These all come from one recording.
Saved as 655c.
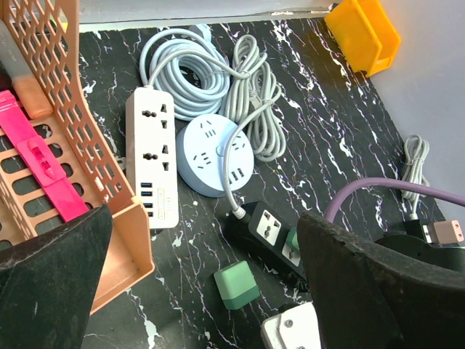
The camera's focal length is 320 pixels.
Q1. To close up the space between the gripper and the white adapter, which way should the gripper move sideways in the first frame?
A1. left

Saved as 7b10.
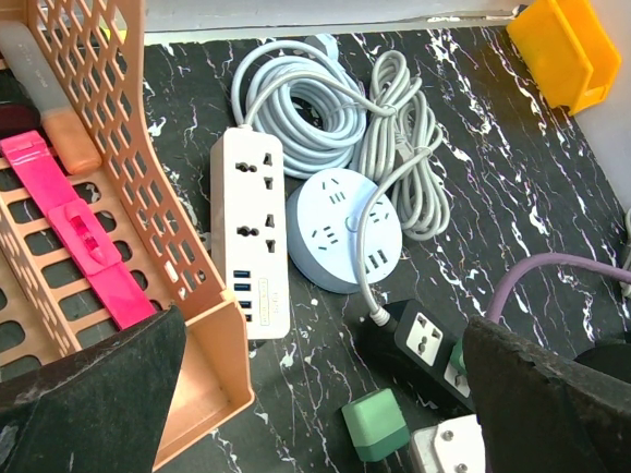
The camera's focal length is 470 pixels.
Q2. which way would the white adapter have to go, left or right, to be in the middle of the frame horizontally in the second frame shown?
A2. left

